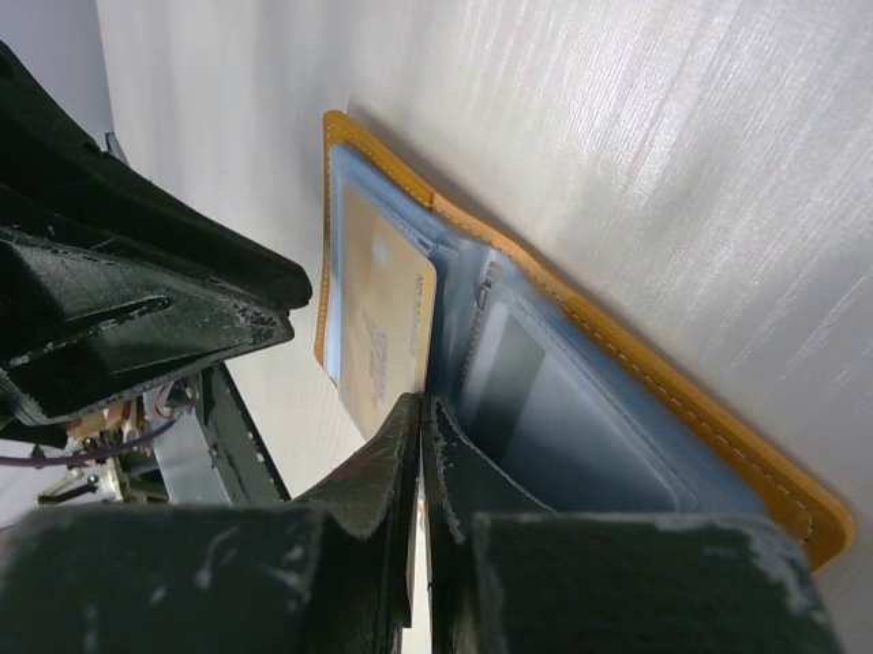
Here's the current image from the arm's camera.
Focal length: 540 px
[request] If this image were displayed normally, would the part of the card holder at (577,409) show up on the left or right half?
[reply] Right
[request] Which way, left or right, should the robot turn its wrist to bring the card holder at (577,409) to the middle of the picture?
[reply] Right
